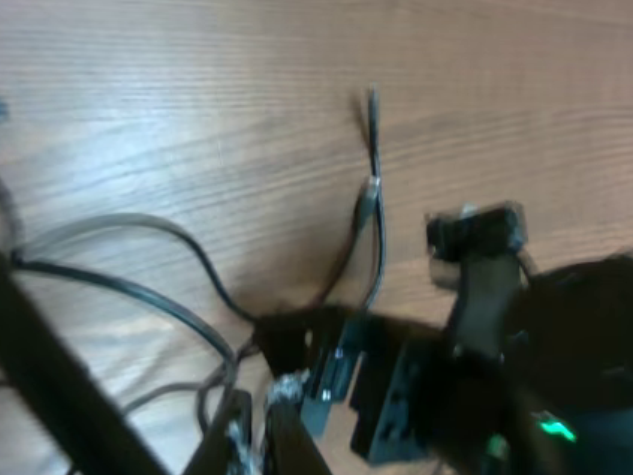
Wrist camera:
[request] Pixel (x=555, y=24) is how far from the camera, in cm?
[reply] The camera is 49.0 cm from pixel (x=555, y=24).
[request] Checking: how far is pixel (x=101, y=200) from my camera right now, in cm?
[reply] I'd estimate 28.2 cm.
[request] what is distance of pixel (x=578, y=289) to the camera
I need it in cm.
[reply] Its depth is about 16.0 cm.
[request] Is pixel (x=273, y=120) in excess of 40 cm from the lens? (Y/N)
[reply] N
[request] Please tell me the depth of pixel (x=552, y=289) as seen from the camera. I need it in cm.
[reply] Roughly 16.4 cm from the viewpoint.
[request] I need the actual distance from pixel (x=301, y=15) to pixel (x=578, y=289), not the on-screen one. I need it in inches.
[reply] They're about 10.7 in apart.
